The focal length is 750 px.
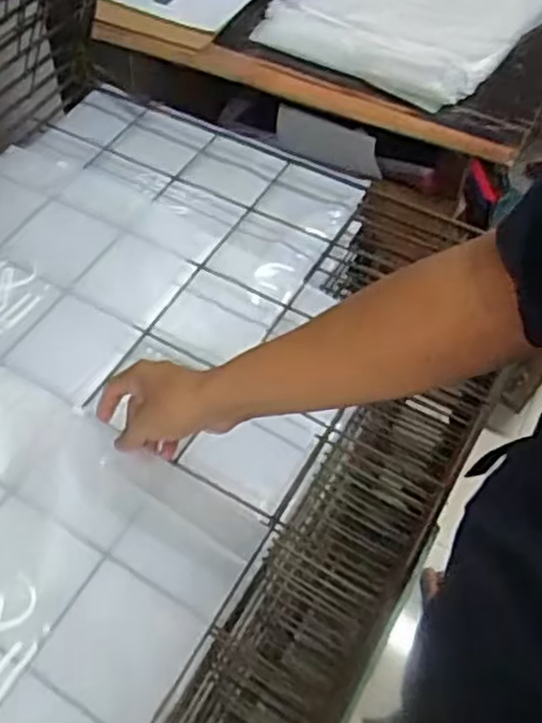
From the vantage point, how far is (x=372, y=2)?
1126 mm

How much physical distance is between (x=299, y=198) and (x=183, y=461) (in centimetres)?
35.1

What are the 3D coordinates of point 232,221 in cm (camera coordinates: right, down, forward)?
(-4.3, -15.5, 82.9)

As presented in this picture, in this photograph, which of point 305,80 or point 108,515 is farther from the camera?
point 305,80

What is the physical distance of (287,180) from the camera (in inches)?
34.14

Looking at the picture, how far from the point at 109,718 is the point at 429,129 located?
799mm

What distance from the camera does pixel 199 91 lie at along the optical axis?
1348 millimetres

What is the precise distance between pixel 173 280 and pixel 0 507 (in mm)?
292

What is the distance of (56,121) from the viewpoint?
0.951 metres

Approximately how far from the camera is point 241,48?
3.551 ft

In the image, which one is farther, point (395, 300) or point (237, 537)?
point (237, 537)

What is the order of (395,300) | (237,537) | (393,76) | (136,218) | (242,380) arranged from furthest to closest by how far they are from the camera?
(393,76), (136,218), (237,537), (242,380), (395,300)

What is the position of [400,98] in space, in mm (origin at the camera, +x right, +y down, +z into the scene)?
(176, -358, 1026)

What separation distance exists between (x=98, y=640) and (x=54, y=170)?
533 millimetres

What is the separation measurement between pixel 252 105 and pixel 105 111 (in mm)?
522

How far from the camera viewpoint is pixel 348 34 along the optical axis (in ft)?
3.515

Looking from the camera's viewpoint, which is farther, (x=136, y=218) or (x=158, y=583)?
(x=136, y=218)

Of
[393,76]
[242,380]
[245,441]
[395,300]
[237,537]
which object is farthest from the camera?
[393,76]

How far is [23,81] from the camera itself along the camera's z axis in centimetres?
87.5

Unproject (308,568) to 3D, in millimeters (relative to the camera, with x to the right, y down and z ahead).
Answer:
(33, 183, 681)

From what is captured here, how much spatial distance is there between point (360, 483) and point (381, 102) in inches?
22.48

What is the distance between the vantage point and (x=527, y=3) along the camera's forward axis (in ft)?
3.737

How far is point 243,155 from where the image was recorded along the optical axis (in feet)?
2.927
